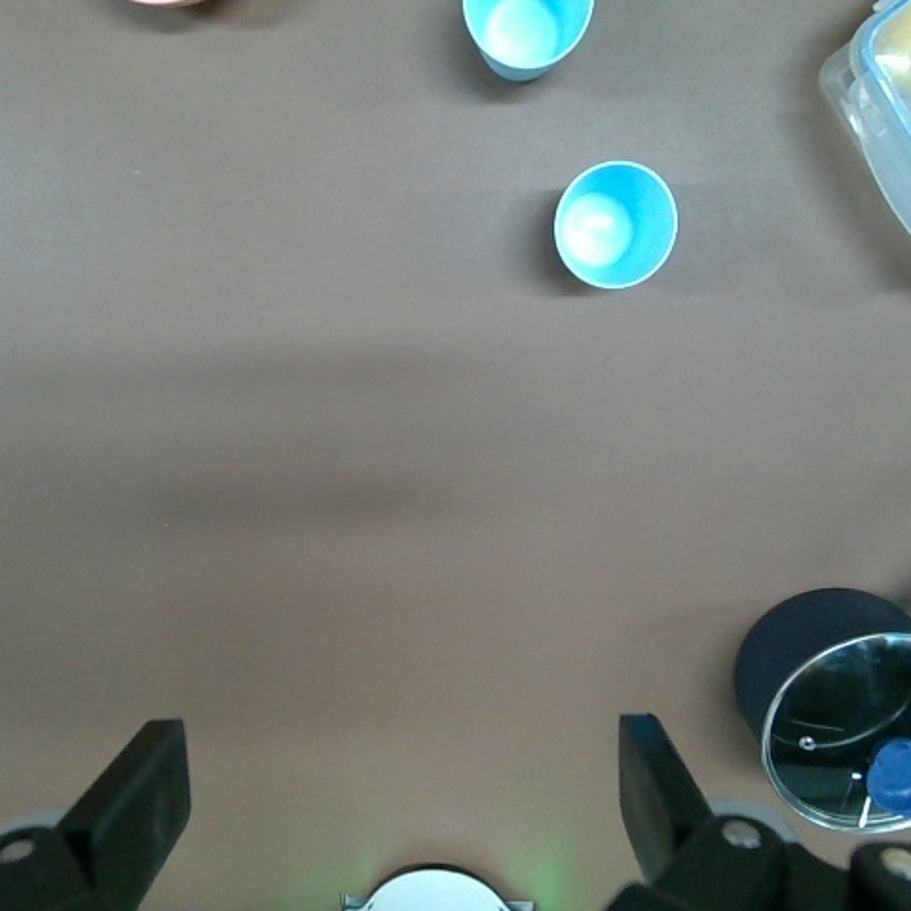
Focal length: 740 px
- I'm aiming for the bright sky-blue plastic cup at 615,217: left or right from here?
- Right.
- how much further does the gripper need to advance to be level with the bright sky-blue plastic cup at 615,217
- 38.3 cm.
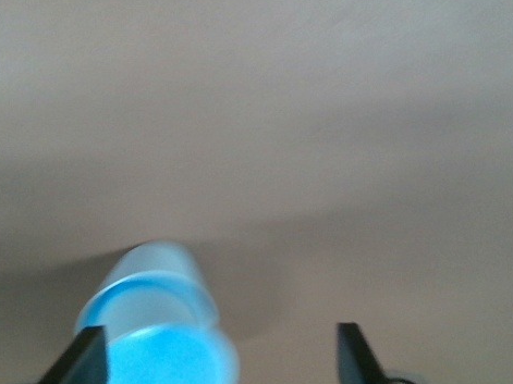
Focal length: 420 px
- I'm aiming for the bright sky-blue plastic cup at 173,362: left or right from here?
- Left.
- how much further does the gripper need to advance to be level with the bright sky-blue plastic cup at 173,362
- 3.6 cm.
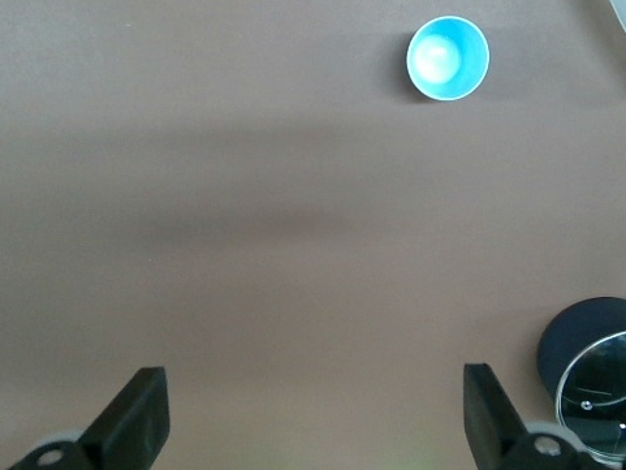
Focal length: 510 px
- I'm aiming for the bright sky-blue plastic cup at 447,59: left or right from here?
- Right.
- how much further does the gripper need to advance to be level with the bright sky-blue plastic cup at 447,59
- 39.4 cm.
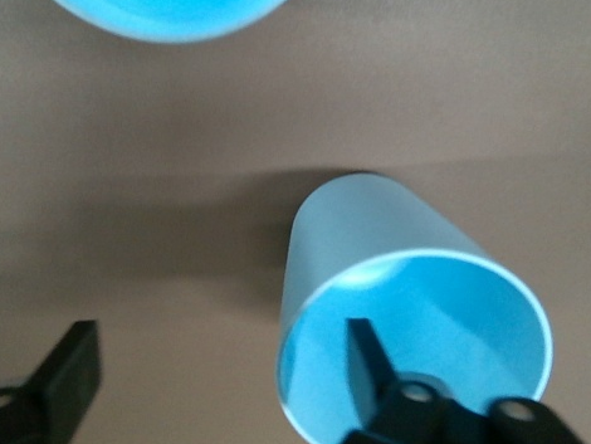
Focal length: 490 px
- I'm aiming for the bright sky-blue plastic cup at 376,255: left or right from here?
- Right.
